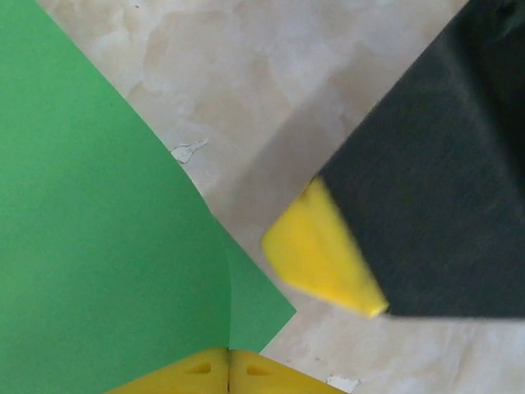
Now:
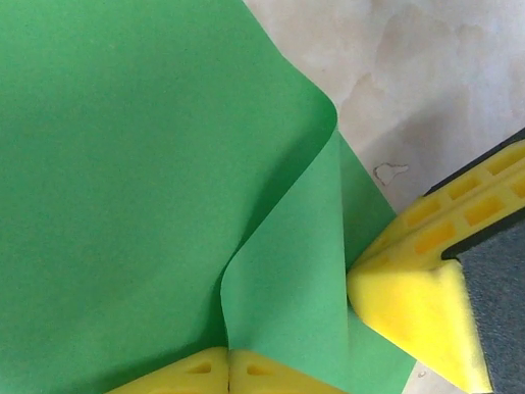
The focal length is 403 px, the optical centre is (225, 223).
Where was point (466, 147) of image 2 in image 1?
[278, 102]
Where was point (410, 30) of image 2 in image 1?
[177, 32]
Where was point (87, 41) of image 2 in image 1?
out of view
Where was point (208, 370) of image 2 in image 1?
on the gripper
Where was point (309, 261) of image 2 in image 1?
[110, 241]
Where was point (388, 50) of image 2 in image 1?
[156, 57]
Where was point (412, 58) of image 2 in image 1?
[186, 53]
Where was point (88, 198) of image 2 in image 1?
out of view
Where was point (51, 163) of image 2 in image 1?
out of view
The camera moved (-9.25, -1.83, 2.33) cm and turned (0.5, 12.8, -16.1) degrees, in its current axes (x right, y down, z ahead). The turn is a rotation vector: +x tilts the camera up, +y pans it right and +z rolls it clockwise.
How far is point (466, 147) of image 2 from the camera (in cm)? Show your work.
In image 1: (278, 102)
Lens distortion: small
Without the rotation = (278, 102) rotated by (-0.5, -12.8, 16.1) degrees = (219, 114)
Disparity in x = 219 - 466 = -247 px
Pixels from centre = 219 - 225 = -6 px
Depth = (focal length · move right - pixels from centre · move ahead) / disparity = (403 · (-9.25) - (-6) · 2.33) / (-247) = (-3727.75 - (-13.98)) / (-247) = -3713.77 / (-247) = 15.0 cm
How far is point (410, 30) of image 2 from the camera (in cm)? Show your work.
In image 1: (177, 32)
Lens distortion: small
Without the rotation = (177, 32) rotated by (-0.5, -12.8, 16.1) degrees = (141, 10)
Disparity in x = 141 - 410 = -269 px
Pixels from centre = 141 - 225 = -84 px
Depth = (focal length · move right - pixels from centre · move ahead) / disparity = (403 · (-9.25) - (-84) · 2.33) / (-269) = (-3727.75 - (-195.72)) / (-269) = -3532.03 / (-269) = 13.1 cm
